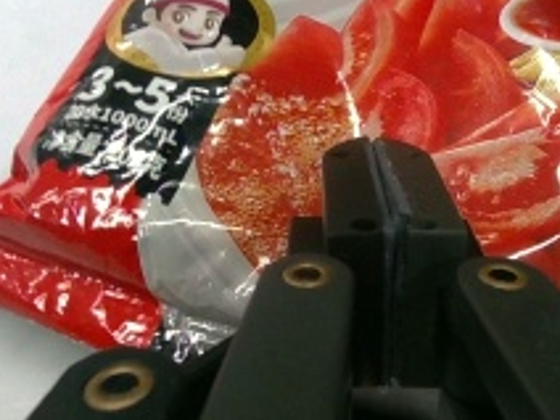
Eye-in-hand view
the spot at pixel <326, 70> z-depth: 127 millimetres
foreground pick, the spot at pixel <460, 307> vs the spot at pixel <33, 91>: The spot at pixel <460, 307>
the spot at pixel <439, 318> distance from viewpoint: 79 millimetres
